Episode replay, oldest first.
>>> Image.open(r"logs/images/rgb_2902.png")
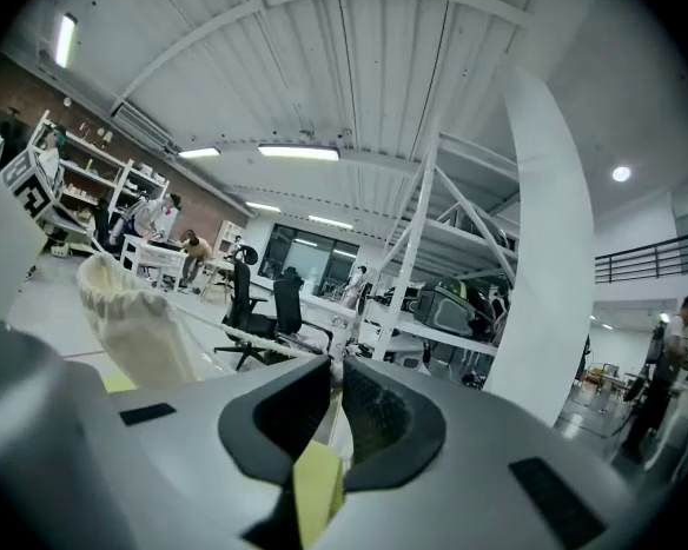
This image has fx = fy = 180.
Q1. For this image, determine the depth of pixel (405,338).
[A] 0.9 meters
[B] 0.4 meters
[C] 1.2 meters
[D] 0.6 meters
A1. [C]

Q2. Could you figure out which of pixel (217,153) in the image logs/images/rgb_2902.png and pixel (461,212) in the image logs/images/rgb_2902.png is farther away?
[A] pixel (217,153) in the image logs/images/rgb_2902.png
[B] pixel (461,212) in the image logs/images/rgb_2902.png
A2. [A]

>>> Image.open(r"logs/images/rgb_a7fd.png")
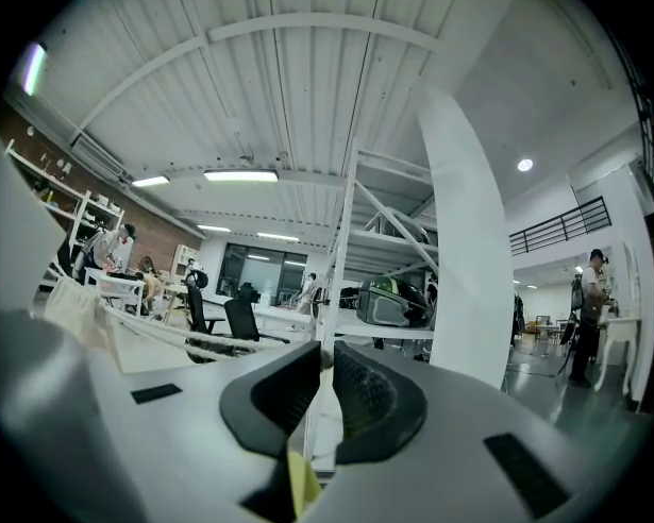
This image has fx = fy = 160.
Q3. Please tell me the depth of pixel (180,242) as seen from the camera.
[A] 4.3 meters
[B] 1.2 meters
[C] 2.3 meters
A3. [A]

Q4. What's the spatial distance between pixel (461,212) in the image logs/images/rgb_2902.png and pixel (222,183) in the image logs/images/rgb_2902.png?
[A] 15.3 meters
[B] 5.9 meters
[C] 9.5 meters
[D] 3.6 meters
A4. [B]

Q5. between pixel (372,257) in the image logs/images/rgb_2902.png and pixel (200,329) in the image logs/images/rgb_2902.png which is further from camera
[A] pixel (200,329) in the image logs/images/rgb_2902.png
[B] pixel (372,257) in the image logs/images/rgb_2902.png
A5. [B]

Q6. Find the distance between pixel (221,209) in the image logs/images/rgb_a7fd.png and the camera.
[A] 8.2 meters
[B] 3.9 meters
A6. [B]

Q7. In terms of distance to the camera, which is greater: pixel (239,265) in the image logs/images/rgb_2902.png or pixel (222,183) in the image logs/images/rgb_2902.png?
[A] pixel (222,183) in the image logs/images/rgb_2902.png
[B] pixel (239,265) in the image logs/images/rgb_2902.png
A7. [A]

